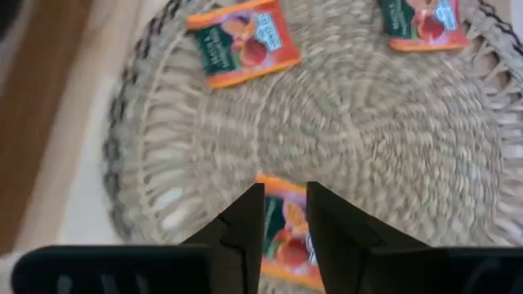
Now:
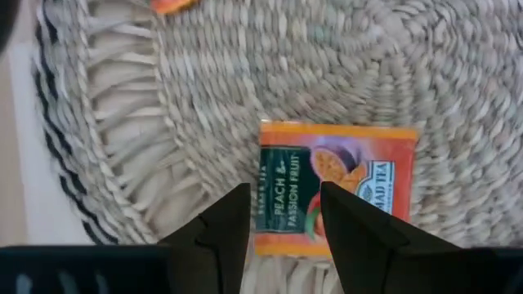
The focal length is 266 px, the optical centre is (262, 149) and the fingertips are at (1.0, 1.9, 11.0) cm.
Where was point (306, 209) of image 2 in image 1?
[272, 240]
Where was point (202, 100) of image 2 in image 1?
[220, 149]
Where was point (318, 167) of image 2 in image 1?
[286, 214]
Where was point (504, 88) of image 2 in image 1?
[414, 191]
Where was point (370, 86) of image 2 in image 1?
[332, 168]
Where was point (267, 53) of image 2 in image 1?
[272, 130]
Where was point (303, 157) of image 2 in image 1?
[278, 204]
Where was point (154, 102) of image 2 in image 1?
[188, 140]
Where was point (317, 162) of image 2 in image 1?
[286, 210]
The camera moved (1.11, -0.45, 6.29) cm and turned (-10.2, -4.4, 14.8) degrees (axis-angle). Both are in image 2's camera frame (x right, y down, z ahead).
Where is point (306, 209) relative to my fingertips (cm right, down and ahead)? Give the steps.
Match in image 1: (272, 240)
Lens distortion: small
With the camera's turn undone = (272, 240) rotated by (10.2, 4.4, -14.8) degrees = (308, 183)
Parallax in y = 183 - 209 = -26 px
Pixels from centre = 183 - 149 = 34 px
Depth = (focal length * move down - pixels from centre * move ahead) / parallax = (266 * (-0.45) - 34 * 6.29) / (-26) = (-119.7 - 213.86) / (-26) = -333.56 / (-26) = 12.8 cm
Right of the camera = (x - centre x) * depth / focal length = (306 - 262) * 12.8 / 266 = 2.1 cm
Down from the camera = (y - centre y) * depth / focal length = (209 - 149) * 12.8 / 266 = 2.9 cm
From the fingertips = (right, down, depth) - fingertips = (2.1, 2.9, 12.8) - (1.0, 1.9, 11.0) = (1.1, 1.0, 1.8) cm
Between the fingers? maybe
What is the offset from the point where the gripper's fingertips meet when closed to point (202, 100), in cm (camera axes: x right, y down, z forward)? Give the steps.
Match in image 1: (220, 149)
Lens distortion: small
With the camera's turn undone = (220, 149) rotated by (10.2, 4.4, -14.8) degrees = (235, 110)
Parallax in x = 235 - 202 = 33 px
Pixels from centre = 235 - 262 = -27 px
Depth = (focal length * move right - pixels from centre * move ahead) / parallax = (266 * 1.11 - (-27) * 6.29) / 33 = (295.26 - (-169.83)) / 33 = 465.09 / 33 = 14.1 cm
Right of the camera = (x - centre x) * depth / focal length = (202 - 262) * 14.1 / 266 = -3.2 cm
Down from the camera = (y - centre y) * depth / focal length = (100 - 149) * 14.1 / 266 = -2.6 cm
From the fingertips = (right, down, depth) - fingertips = (-3.2, -2.6, 14.1) - (1.0, 1.9, 11.0) = (-4.2, -4.5, 3.1) cm
Between the fingers? no
